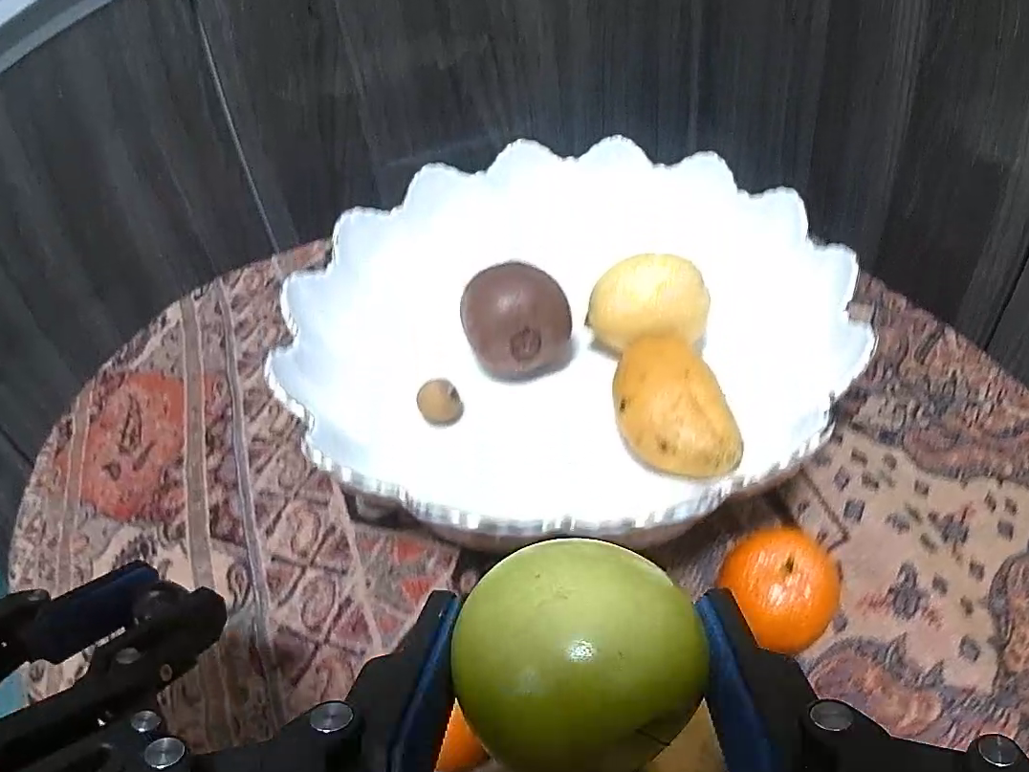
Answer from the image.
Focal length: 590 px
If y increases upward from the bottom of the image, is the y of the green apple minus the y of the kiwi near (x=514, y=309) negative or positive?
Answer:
negative
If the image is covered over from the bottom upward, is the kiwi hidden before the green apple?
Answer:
no
